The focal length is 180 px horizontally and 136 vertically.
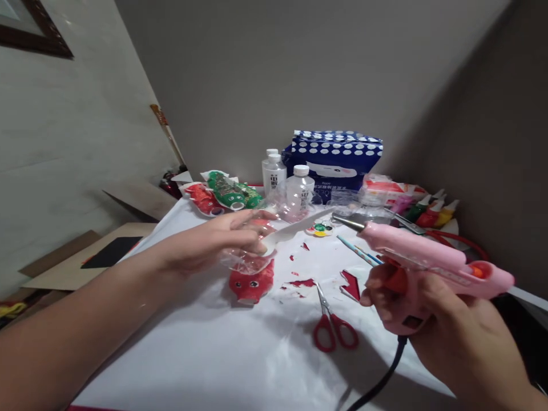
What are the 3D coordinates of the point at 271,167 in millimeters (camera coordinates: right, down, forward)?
(-6, -134, 483)

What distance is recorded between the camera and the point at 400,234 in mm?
125

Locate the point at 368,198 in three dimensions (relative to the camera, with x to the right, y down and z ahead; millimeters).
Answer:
(270, -27, 487)

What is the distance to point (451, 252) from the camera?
0.381 ft

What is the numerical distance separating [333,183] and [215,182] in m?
0.324

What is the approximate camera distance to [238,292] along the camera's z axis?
9.86 inches

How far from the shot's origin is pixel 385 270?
0.499ft

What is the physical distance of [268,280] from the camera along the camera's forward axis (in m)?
0.265

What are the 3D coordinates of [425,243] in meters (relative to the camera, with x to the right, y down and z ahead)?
(0.109, 0.036, 0.120)

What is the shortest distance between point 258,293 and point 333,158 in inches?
15.41

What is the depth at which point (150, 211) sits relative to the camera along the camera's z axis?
72.51 inches

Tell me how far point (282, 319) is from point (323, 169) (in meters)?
0.433

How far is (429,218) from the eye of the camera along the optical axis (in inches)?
15.18

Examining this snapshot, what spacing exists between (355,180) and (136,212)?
201.8 cm

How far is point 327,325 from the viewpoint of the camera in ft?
0.785

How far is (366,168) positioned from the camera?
1.381ft

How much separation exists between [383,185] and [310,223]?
42.8 cm

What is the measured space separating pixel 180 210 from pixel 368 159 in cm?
54.7
